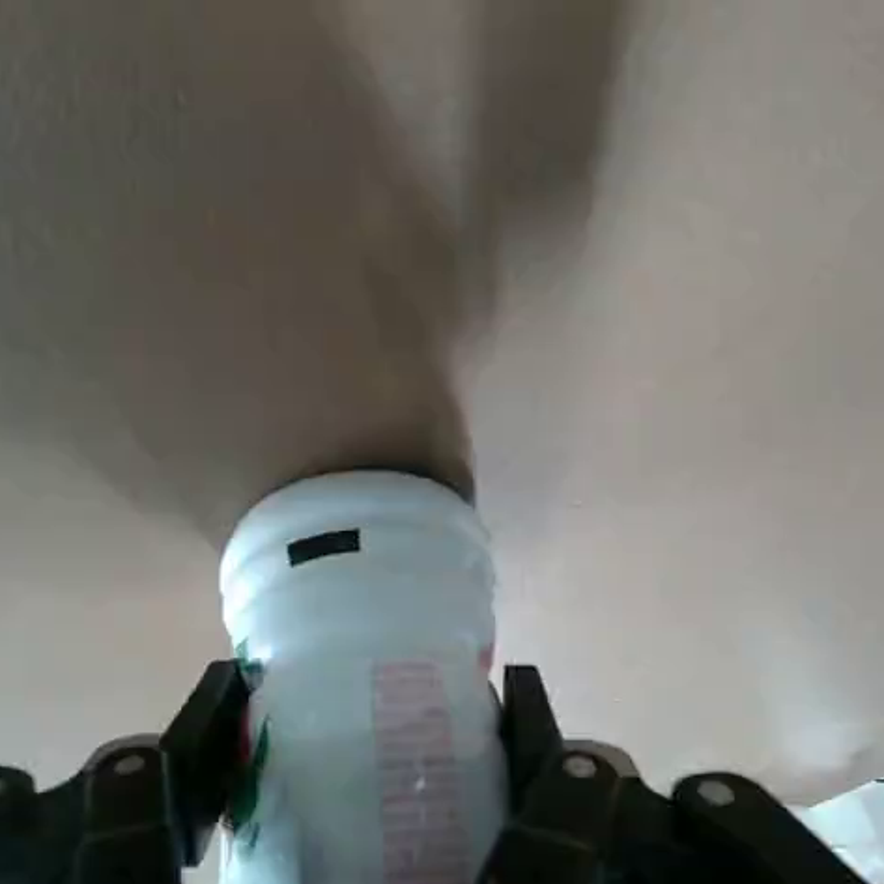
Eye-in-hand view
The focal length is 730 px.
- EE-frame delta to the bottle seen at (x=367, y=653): 0 millimeters to the left, then 19 millimeters up, then 24 millimeters back
